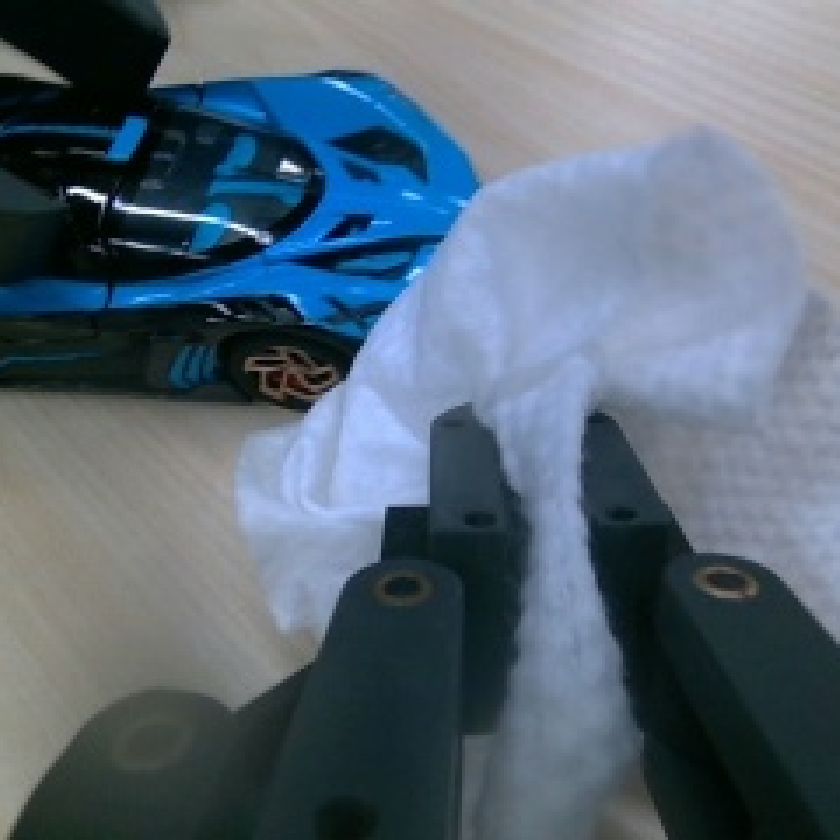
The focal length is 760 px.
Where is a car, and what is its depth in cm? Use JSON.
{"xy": [264, 194], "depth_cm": 13.6}
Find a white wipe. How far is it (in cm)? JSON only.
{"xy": [614, 295], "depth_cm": 9.3}
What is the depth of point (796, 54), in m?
0.181
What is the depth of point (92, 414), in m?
0.144
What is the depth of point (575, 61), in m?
0.187
